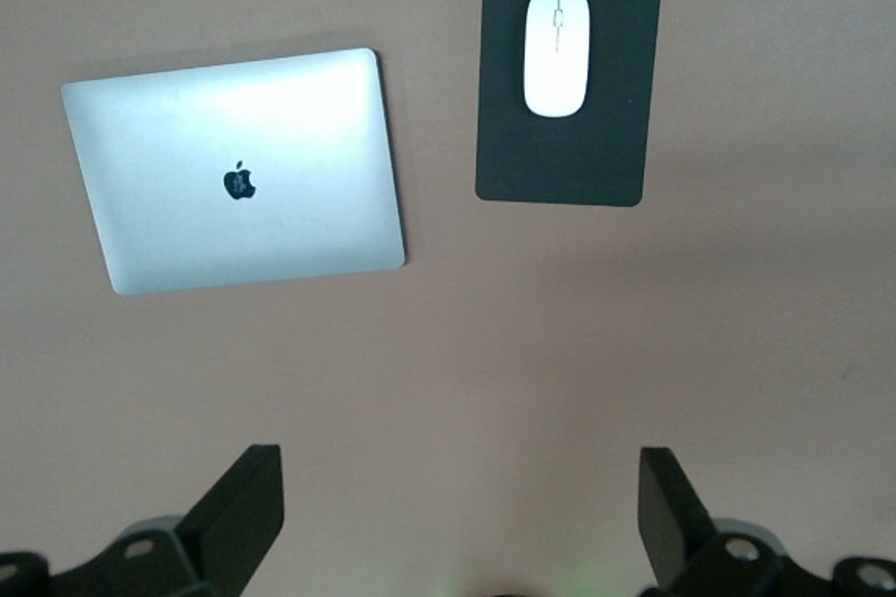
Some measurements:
How much distance separates the camera from the mouse near 558,22? In cm, please. Number only.
=> 54
Please work out how wide the silver laptop is. In cm, please. Number only.
=> 21
Can you estimate how long the silver laptop is? In cm, please. Number only.
=> 30
What distance separates the silver laptop from the camera? In cm, please. Number only.
=> 59
